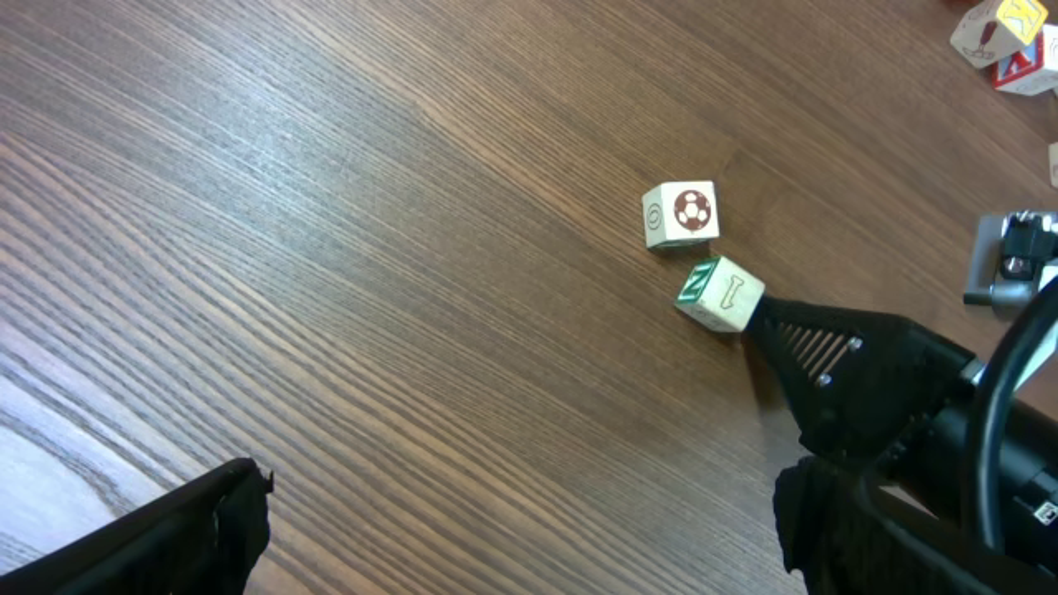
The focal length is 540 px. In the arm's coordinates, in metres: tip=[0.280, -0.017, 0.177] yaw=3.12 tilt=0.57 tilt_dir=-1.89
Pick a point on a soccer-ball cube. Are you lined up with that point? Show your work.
Soccer-ball cube: at (681, 217)
Where the gripper would land: (461, 393)
Offset right in the picture ≈ 0.109 m
Offset up in the picture ≈ 0.092 m
Picture right, in the arm's axes = (cos(yaw), sin(yaw)) = (cos(3.12), sin(3.12)) = (-1.000, 0.022)
Picture up, in the arm's axes = (-sin(yaw), cos(yaw)) = (-0.022, -1.000)
Move = offset right * picture right + offset up * picture up = 0.109 * (-1.000, 0.022) + 0.092 * (-0.022, -1.000) = (-0.111, -0.090) m
Target = tip + move = (0.280, -0.017) + (-0.111, -0.090) = (0.169, -0.107) m
Distance to move = sqrt((-0.111)^2 + (-0.090)^2) = 0.143 m
Lined up (within 0.02 m)? 0.143 >= 0.02, so no
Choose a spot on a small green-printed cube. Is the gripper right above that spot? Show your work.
Small green-printed cube: at (721, 291)
Where the gripper would land: (461, 393)
Offset right in the picture ≈ 0.132 m
Offset up in the picture ≈ 0.054 m
Picture right, in the arm's axes = (cos(yaw), sin(yaw)) = (cos(3.12), sin(3.12)) = (-1.000, 0.022)
Picture up, in the arm's axes = (-sin(yaw), cos(yaw)) = (-0.022, -1.000)
Move = offset right * picture right + offset up * picture up = 0.132 * (-1.000, 0.022) + 0.054 * (-0.022, -1.000) = (-0.133, -0.051) m
Target = tip + move = (0.280, -0.017) + (-0.133, -0.051) = (0.147, -0.068) m
Distance to move = sqrt((-0.133)^2 + (-0.051)^2) = 0.142 m
Lined up (within 0.02 m)? 0.142 >= 0.02, so no
